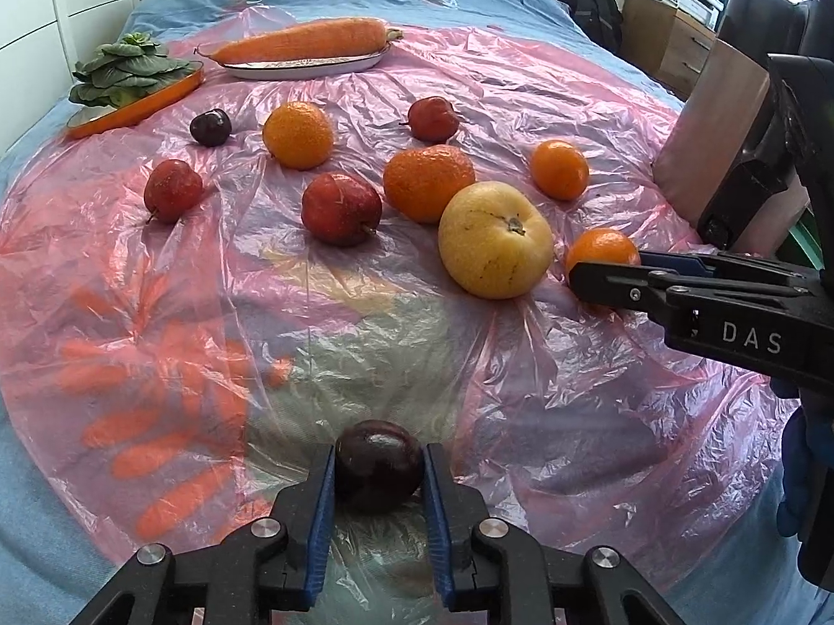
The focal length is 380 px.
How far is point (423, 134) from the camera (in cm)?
20.9
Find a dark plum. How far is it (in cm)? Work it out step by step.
Location: (377, 467)
Opposite edges: (335, 467), (423, 467)
Size in pixels = 423 - 335 = 88 px
Actual size ~ 2.6 cm
Depth = focal length * actual size / size in pixels = 380 * 2.6 / 88 = 11.2 cm
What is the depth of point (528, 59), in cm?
34.2
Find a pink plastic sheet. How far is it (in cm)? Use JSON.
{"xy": [188, 287], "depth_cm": 14.6}
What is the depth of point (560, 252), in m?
0.170
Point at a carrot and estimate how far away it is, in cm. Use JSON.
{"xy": [300, 43], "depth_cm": 28.3}
